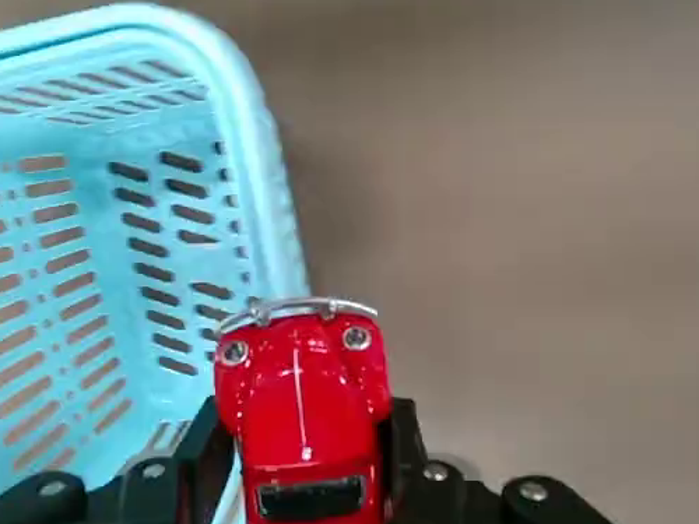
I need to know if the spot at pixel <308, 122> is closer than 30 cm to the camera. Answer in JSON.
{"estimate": false}

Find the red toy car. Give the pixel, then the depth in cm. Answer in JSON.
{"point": [304, 520], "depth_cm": 12.6}

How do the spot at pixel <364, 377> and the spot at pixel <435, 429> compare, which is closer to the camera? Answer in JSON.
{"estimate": "spot at pixel <364, 377>"}

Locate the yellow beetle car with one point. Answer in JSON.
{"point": null}

